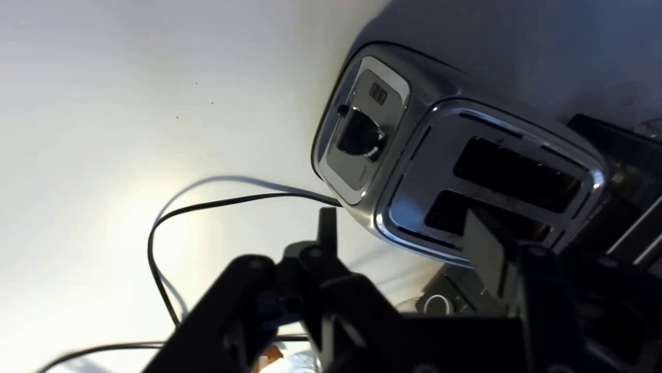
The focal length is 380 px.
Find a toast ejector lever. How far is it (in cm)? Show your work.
Location: (358, 134)
Opposite edges: (343, 128), (383, 143)
Apparent size = √((383 − 343)² + (143 − 128)²) = 43 px
True size ≈ 3.7 cm
Depth = focal length × true size / apparent size = 380 × 3.7 / 43 = 32.7 cm
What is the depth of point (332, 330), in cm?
10.1
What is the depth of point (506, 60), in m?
0.475
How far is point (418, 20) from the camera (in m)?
0.432
